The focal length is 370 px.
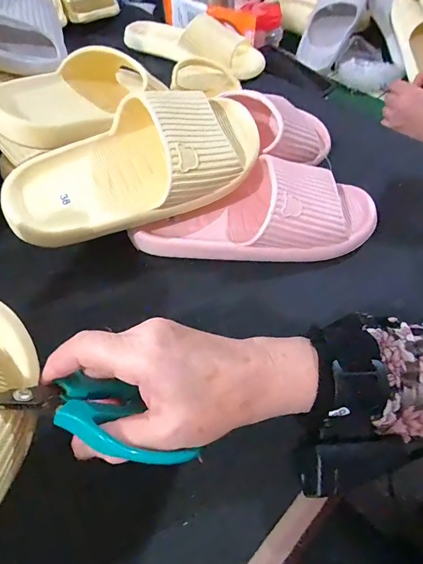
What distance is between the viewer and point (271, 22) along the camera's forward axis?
779 mm

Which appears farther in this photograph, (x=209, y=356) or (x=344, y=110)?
(x=344, y=110)

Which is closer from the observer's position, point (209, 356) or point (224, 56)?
point (209, 356)

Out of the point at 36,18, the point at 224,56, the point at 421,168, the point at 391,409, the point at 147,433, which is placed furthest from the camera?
the point at 224,56

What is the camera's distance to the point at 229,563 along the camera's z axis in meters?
0.225

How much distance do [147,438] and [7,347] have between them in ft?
0.306

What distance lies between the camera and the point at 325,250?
37.0cm

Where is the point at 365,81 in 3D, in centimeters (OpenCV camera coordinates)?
(35.4, -46.1, 85.1)

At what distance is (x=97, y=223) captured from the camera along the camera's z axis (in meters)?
0.326

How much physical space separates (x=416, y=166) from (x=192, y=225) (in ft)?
1.113

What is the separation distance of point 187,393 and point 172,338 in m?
0.031

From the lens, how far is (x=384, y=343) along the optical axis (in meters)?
0.239

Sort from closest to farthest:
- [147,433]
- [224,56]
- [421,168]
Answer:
1. [147,433]
2. [421,168]
3. [224,56]

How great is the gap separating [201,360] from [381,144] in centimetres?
50.0

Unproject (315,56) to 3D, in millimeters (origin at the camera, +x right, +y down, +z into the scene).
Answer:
(267, -578, 946)

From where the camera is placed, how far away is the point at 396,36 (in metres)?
0.864

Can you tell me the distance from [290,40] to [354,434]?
98.0 centimetres

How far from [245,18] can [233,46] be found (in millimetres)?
81

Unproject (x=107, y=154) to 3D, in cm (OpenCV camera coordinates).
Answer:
(-9.8, -11.9, 34.7)

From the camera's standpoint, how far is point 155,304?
15.09 inches

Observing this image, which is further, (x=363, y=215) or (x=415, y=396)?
(x=363, y=215)

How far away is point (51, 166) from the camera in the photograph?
1.081 ft

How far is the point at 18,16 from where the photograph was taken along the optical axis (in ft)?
1.343
